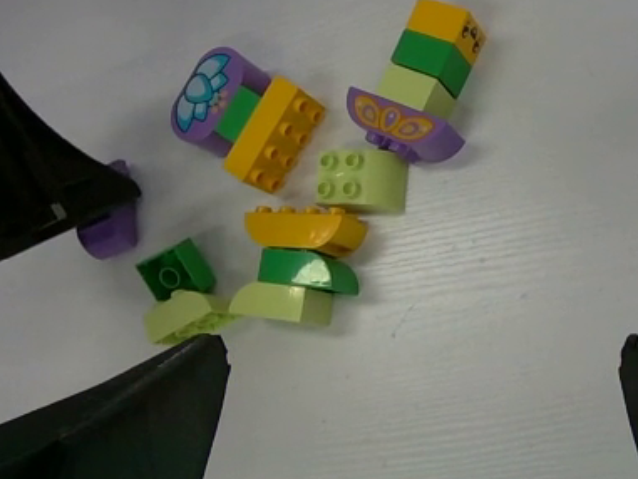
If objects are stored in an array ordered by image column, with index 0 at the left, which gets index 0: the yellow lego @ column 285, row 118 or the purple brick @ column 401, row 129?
The yellow lego.
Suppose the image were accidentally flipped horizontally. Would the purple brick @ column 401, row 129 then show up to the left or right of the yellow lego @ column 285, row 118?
Left.
